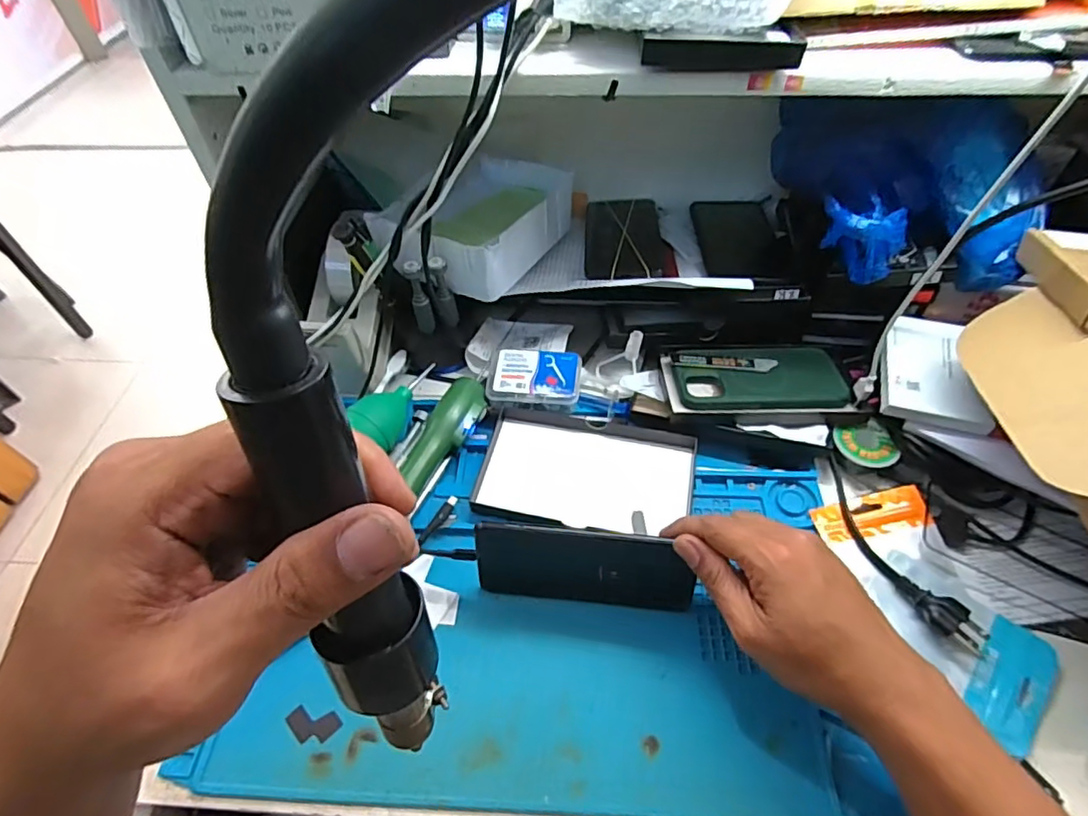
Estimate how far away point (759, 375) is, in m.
0.516
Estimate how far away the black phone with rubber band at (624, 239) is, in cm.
60.1
